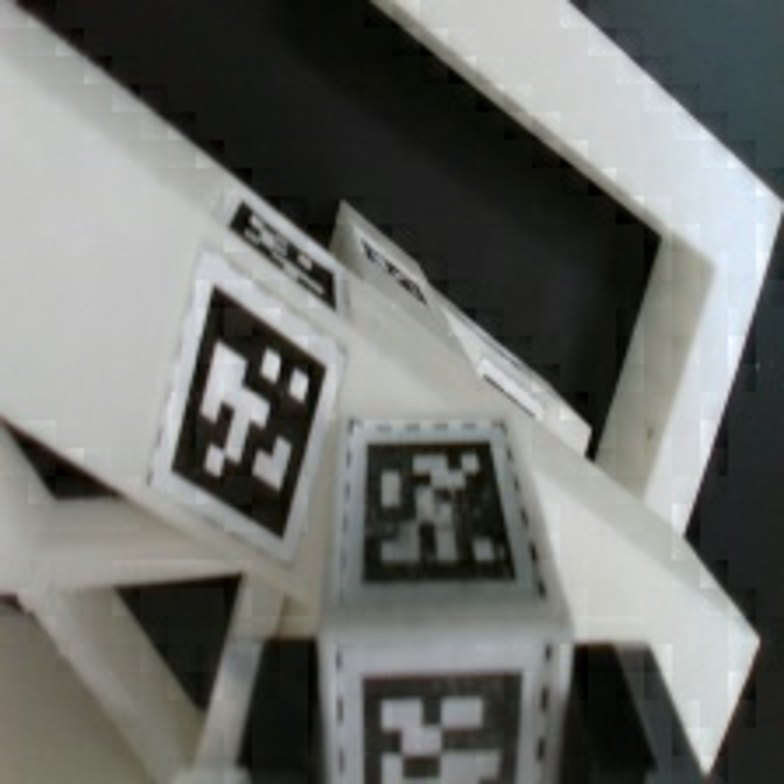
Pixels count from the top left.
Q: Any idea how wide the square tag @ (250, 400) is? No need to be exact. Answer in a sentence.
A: The estimated width of the square tag @ (250, 400) is 29 millimeters.
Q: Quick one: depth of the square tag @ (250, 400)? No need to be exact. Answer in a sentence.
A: The distance between the lens and the square tag @ (250, 400) is 109 millimeters.
